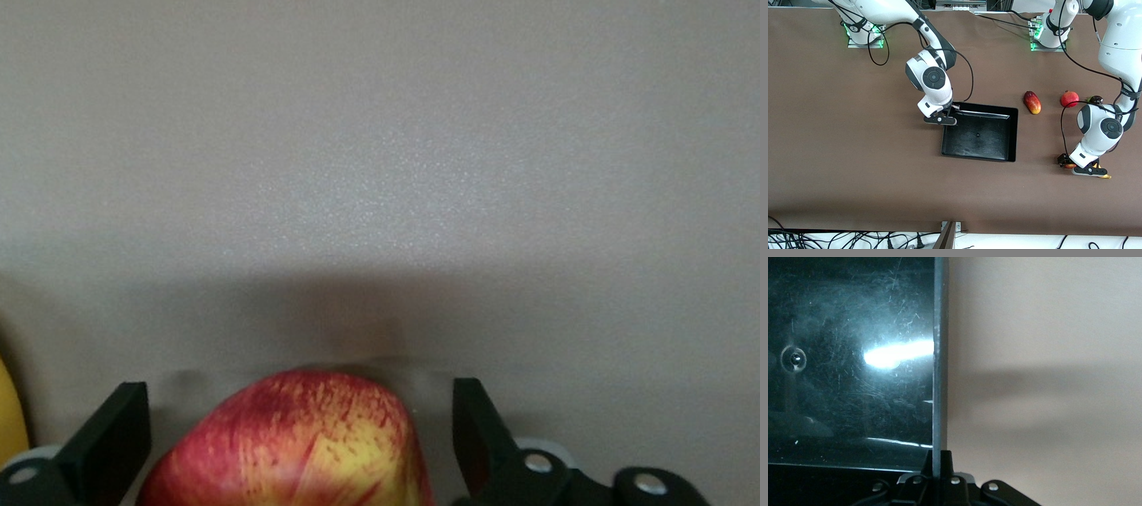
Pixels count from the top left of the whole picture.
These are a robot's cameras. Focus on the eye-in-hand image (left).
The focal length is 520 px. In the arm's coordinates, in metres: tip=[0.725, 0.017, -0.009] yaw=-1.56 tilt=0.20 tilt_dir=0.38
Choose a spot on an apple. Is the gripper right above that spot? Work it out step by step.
Apple: pixel (286, 446)
Where the gripper would land: (304, 391)
Offset right in the image ≈ 0.003 m
Offset up in the image ≈ 0.002 m
Image right, in the arm's axes = (cos(yaw), sin(yaw)) = (cos(-1.56), sin(-1.56)) = (0.011, -1.000)
Image up, in the arm's axes = (-sin(yaw), cos(yaw)) = (1.000, 0.011)
Move = offset right * image right + offset up * image up = 0.003 * (0.011, -1.000) + 0.002 * (1.000, 0.011) = (0.002, -0.003) m
Target = tip + move = (0.725, 0.017) + (0.002, -0.003) = (0.727, 0.014) m
Length of the move = sqrt(0.002^2 + (-0.003)^2) = 0.004 m
Lined up (within 0.02 m)? 0.004 < 0.02, so yes
